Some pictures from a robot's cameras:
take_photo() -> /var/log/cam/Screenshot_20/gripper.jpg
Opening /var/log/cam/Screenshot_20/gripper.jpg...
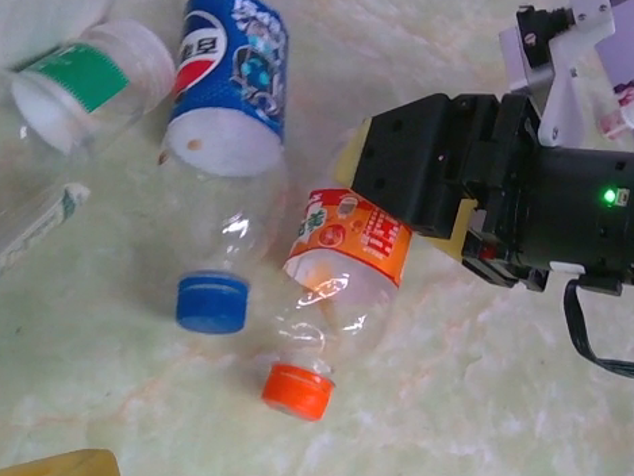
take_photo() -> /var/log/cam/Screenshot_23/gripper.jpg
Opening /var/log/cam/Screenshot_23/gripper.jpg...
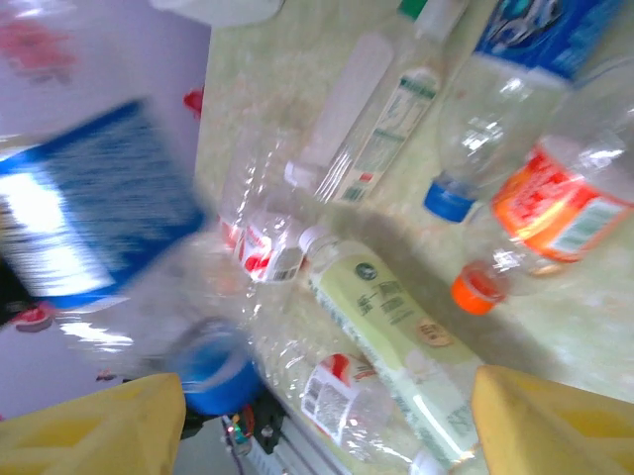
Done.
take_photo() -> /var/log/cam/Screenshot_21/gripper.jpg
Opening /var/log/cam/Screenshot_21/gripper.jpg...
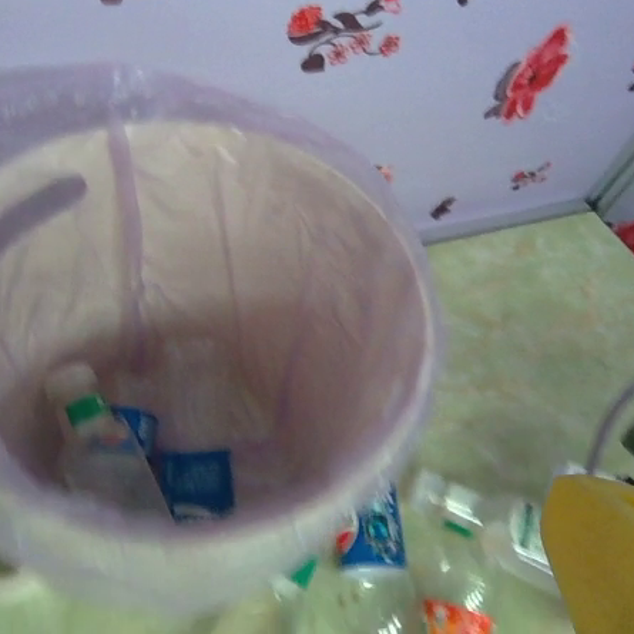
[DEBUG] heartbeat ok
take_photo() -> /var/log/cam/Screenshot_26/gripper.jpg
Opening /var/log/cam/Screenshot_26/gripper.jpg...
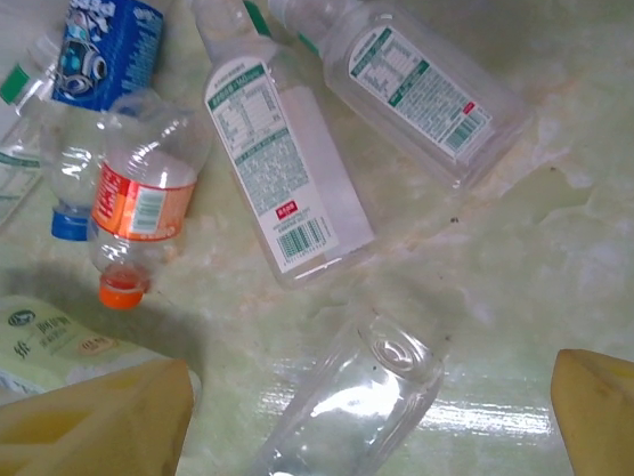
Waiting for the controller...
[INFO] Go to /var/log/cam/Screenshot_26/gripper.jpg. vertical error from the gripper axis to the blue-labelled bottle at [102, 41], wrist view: 47 millimeters up
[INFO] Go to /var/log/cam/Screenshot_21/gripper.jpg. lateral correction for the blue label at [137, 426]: left
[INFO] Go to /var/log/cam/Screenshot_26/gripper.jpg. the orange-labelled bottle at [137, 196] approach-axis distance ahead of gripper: 179 millimeters
